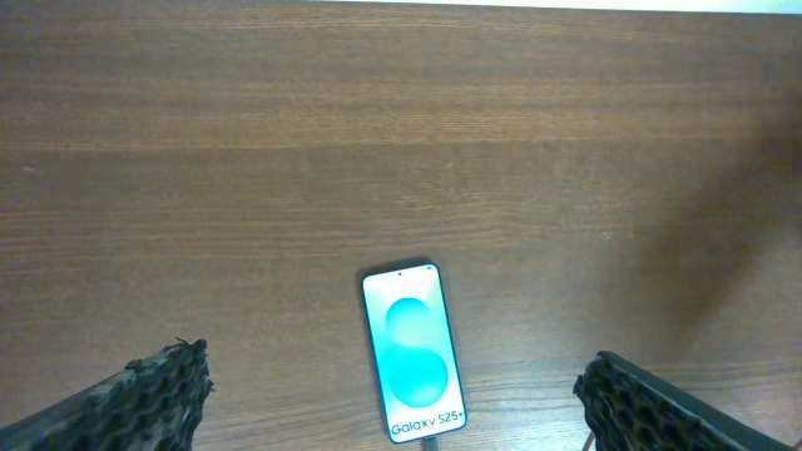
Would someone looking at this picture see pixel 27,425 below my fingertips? Yes.
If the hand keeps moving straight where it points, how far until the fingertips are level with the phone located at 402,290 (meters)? Roughly 0.247 m ahead of the tips.
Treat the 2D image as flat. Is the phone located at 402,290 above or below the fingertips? The phone located at 402,290 appears above the fingertips in the 2D image.
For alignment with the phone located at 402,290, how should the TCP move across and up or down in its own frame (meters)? It's 0.001 m to the right and 0.150 m down in the gripper's frame.
